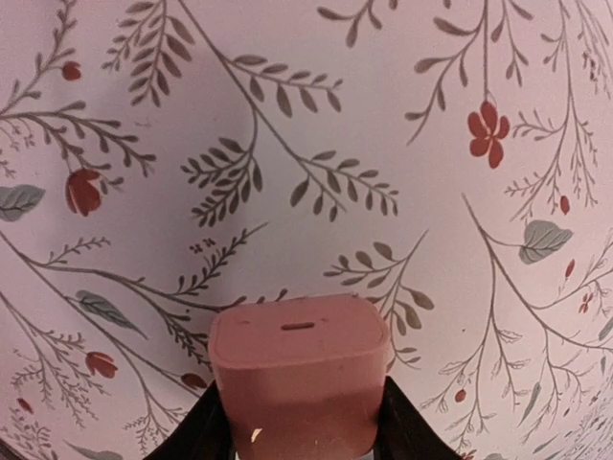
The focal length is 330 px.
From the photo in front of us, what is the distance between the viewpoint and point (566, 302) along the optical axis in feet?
0.37

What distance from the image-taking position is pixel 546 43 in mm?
80

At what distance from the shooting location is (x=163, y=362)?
8.9 centimetres

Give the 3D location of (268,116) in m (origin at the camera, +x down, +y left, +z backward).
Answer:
(-0.026, 0.009, -0.076)

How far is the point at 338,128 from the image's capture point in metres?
0.08

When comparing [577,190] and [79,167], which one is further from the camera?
[577,190]

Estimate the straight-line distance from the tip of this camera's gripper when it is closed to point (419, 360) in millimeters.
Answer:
42

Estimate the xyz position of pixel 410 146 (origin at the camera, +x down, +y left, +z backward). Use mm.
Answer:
(-21, -29, -83)

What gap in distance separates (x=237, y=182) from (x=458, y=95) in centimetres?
6.6

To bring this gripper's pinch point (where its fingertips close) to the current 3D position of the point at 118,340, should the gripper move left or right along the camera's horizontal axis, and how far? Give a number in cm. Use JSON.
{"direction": "left", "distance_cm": 5.7}

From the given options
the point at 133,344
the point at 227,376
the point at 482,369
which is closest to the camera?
the point at 227,376

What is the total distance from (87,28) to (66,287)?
0.239 ft

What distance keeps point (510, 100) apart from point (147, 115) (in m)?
0.10

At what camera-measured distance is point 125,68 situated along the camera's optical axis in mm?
67

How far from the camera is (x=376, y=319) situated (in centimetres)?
7.8

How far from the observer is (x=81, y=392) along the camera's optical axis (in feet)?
0.29

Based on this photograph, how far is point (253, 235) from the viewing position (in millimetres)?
83

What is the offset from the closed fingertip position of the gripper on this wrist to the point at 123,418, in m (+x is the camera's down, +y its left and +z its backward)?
(0.018, 0.067, 0.000)

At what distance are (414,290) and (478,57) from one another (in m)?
0.07

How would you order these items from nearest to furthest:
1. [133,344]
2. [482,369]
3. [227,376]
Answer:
[227,376], [133,344], [482,369]

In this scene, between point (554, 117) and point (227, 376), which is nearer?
point (227, 376)

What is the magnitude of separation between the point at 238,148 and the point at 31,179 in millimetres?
61

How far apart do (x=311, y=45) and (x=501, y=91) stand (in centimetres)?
6.0

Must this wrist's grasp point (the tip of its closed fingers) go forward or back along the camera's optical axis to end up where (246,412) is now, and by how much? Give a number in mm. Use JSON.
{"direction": "back", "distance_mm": 26}

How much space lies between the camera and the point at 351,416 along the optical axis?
70mm

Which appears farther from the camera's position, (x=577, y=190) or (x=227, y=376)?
(x=577, y=190)

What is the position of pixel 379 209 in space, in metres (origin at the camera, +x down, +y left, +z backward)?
(-0.004, -0.020, -0.086)
